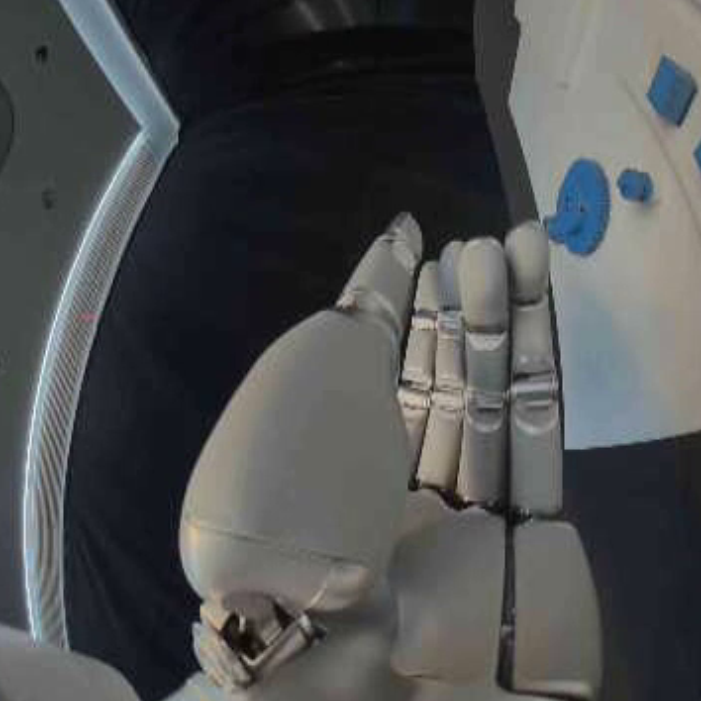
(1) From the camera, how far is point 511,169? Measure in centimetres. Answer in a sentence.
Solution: It's 30.0 cm away.
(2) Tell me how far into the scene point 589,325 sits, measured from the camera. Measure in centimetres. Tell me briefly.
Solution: Around 15.5 cm.
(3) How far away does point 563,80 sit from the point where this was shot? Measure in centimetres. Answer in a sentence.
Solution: Its depth is about 13.6 cm.
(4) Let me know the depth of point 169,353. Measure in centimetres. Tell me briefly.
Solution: 78.4 cm, roughly.
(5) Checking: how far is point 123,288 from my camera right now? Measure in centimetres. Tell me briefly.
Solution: Looks like 96.6 cm.
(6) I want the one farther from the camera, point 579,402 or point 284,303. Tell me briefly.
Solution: Point 284,303, by depth.
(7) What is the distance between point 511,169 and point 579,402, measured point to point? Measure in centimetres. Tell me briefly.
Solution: 27.8 cm or so.
